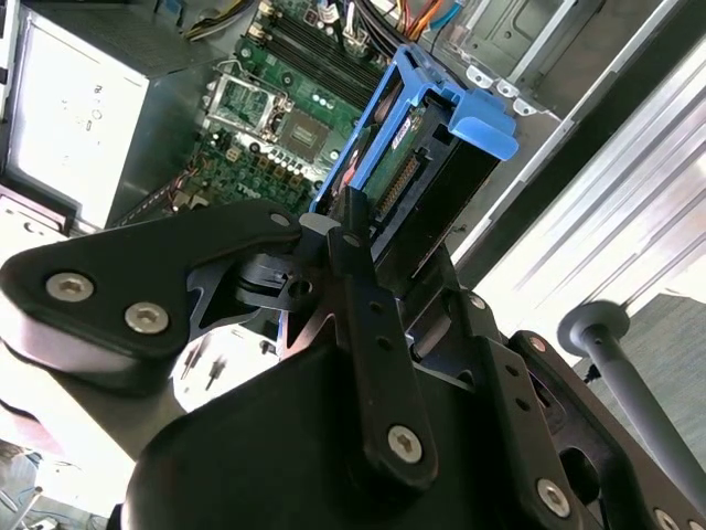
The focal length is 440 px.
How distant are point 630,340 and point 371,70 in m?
1.572

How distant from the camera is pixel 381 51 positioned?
33.3cm

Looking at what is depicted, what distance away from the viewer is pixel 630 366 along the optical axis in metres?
0.465

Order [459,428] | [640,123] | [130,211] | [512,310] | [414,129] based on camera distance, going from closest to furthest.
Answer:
1. [459,428]
2. [414,129]
3. [130,211]
4. [640,123]
5. [512,310]

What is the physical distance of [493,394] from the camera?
85 mm

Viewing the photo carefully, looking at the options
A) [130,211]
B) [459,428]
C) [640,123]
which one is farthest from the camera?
[640,123]

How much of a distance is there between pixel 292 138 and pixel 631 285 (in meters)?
0.410

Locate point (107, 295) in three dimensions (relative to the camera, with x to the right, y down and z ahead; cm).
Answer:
(-3.9, 0.5, 6.9)

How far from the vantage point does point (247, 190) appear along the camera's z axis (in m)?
0.460

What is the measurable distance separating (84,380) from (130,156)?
28.6cm

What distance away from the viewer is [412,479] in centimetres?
6.0

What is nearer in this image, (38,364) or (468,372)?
(38,364)

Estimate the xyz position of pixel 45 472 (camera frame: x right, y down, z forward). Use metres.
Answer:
(-1.440, 0.986, 2.033)

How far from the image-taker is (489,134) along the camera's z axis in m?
0.122

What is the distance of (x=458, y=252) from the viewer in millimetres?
306

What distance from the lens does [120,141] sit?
29.9cm

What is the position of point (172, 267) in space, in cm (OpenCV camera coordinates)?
(-3.3, 0.1, 8.0)

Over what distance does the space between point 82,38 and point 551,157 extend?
0.980 feet

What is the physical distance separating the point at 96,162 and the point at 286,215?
0.261 metres

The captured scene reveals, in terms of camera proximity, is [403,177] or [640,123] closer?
[403,177]

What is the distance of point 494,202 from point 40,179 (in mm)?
328

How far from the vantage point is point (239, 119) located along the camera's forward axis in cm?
42.2
